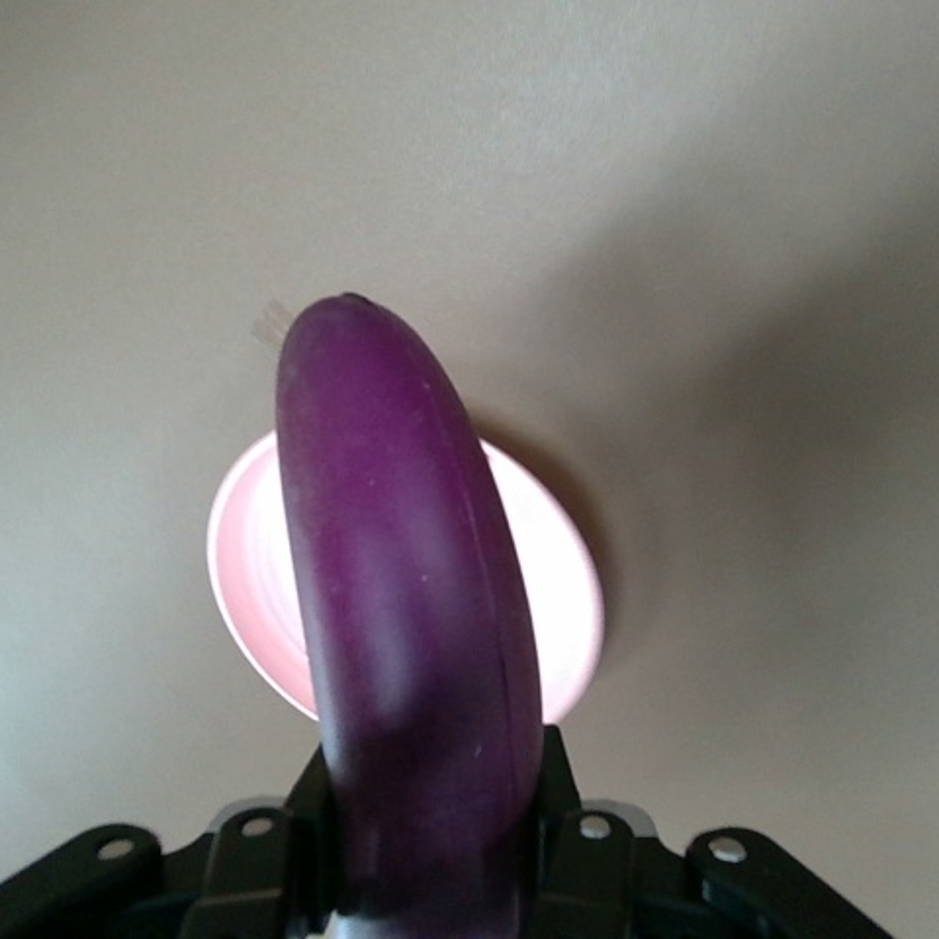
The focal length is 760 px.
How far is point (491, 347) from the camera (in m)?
0.33
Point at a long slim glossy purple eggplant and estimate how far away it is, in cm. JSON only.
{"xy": [421, 654], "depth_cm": 11.0}
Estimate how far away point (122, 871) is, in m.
0.10
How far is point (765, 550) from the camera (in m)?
0.34
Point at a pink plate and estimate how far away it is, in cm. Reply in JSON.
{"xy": [247, 546], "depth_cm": 39.1}
